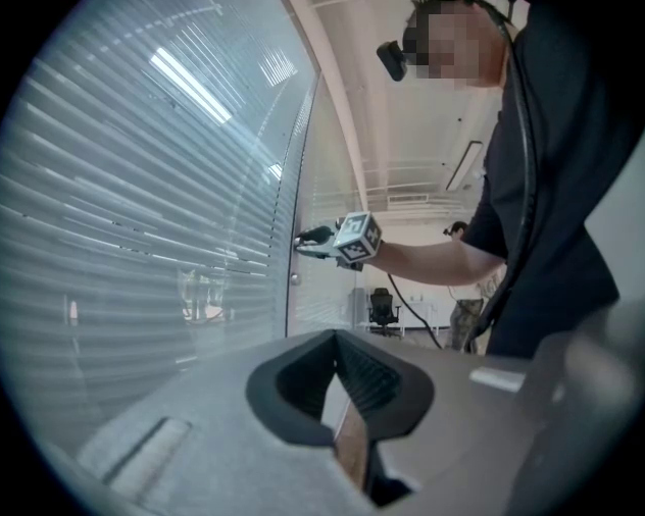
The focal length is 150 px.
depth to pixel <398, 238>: 3445 millimeters
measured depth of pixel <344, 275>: 1004 millimeters
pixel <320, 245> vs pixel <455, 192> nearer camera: pixel <320, 245>
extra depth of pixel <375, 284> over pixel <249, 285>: 3018 millimeters
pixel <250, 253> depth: 289 millimeters
